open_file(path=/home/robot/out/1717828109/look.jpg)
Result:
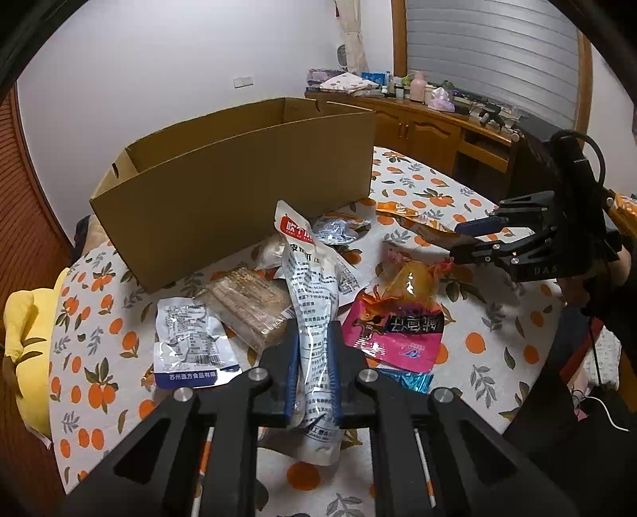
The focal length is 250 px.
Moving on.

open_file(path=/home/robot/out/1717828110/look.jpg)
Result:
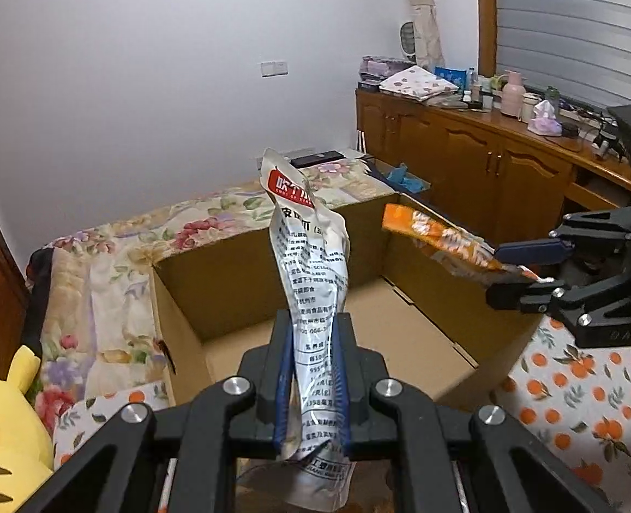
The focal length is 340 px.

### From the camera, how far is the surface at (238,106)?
roughly 180.6cm

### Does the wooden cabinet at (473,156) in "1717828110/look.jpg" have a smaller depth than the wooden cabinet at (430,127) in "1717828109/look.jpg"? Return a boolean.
false

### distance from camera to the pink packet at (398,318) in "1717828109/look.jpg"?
roughly 17.2cm

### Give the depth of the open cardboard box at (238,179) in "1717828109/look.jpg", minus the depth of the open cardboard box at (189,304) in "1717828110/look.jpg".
-14.2cm

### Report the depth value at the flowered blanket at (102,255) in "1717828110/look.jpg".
roughly 95.8cm

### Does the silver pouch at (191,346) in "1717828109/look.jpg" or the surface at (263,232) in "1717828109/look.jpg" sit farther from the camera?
the surface at (263,232) in "1717828109/look.jpg"

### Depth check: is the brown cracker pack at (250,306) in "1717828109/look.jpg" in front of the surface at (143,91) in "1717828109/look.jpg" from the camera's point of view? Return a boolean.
true

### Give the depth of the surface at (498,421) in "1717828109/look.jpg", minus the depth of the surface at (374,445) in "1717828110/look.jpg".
4.8cm

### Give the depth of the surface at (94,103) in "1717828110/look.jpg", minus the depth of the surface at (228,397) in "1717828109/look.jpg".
132.3cm

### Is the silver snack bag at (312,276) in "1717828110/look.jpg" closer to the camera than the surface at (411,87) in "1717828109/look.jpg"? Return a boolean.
true

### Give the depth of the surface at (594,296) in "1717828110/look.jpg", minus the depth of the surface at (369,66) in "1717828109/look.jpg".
-142.7cm

